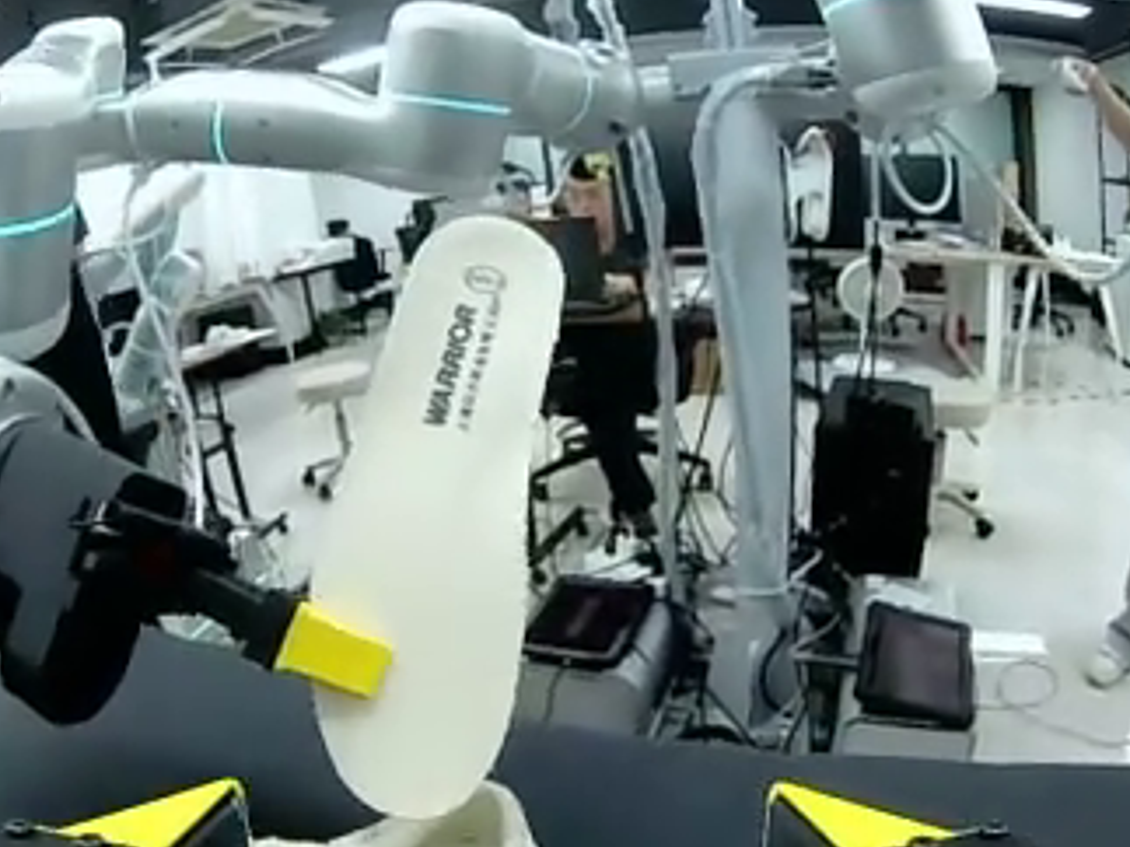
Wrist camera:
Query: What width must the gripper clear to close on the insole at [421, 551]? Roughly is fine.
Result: 7 centimeters
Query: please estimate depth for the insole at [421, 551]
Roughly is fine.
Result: 28 centimeters
